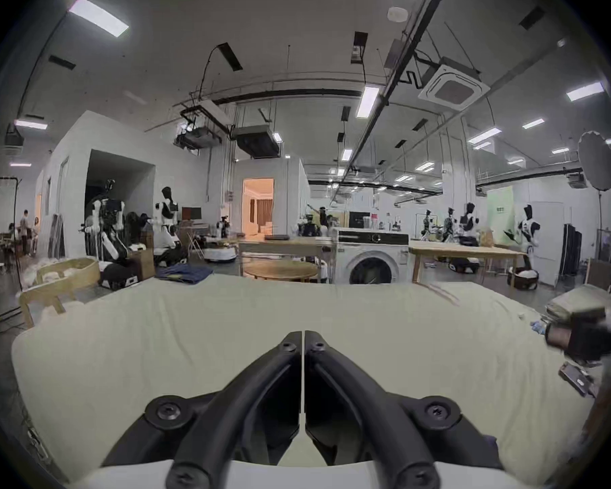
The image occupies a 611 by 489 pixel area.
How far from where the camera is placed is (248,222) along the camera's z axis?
6920 mm

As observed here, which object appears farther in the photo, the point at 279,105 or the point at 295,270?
the point at 279,105

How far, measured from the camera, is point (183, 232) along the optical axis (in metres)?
4.011

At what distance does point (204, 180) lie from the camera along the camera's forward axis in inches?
220.90

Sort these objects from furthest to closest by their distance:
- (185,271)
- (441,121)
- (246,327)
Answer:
(441,121) > (185,271) > (246,327)

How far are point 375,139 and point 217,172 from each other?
7.486 meters

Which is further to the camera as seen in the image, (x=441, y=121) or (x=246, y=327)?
(x=441, y=121)

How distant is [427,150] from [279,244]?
8.015 metres

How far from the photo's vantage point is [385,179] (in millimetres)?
8472

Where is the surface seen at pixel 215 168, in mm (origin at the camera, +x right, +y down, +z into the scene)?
(-2959, -2526, 5626)

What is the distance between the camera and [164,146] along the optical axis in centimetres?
379.9

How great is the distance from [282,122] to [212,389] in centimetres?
870.6

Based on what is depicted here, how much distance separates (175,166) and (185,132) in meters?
1.123

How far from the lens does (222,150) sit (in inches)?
219.08

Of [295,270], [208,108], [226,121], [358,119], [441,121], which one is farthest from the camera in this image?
[358,119]

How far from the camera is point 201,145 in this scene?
515.8 centimetres

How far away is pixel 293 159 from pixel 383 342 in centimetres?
668.3

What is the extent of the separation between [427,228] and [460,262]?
284.6 cm

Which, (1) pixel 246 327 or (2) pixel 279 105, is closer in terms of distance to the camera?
(1) pixel 246 327

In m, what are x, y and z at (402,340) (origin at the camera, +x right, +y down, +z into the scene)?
(0.283, 0.275, 0.470)

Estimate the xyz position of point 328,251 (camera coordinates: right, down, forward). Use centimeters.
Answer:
(19.2, 6.0, 162.0)

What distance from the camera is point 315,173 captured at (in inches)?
345.38

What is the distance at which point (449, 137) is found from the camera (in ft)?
16.177
